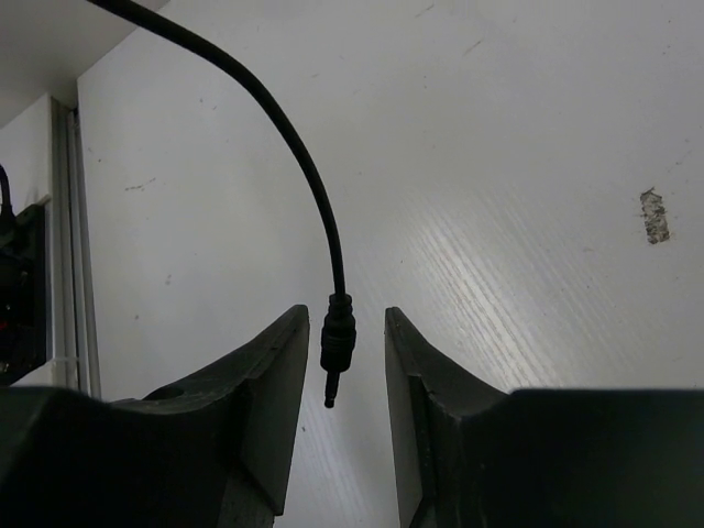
- camera range to pixel (103,200) (mm): 433
- depth to pixel (98,221) (mm): 424
- farther item, pixel (487,164) vs pixel (336,106): pixel (336,106)
- camera-nearest of pixel (208,295) and pixel (142,67): pixel (208,295)
- viewer distance to pixel (372,58) (mm): 348
